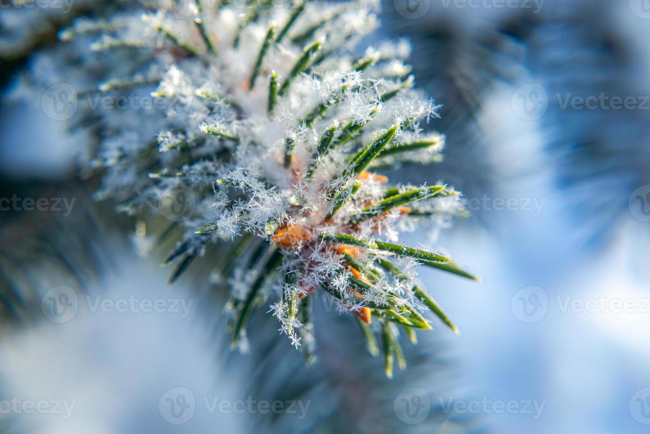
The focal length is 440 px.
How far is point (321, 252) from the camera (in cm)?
5.1
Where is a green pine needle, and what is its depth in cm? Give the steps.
Location: (387, 247)
Opposite edges: (320, 235), (450, 261)
Apparent size = sqrt((450 - 320)^2 + (261 - 235)^2) = 133 px
Physical size: about 1.5 cm
Distance from the camera = focal length * physical size / apparent size = 440 * 1.5 / 133 = 5.0 cm
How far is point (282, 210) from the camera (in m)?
0.051
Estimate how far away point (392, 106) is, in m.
0.055
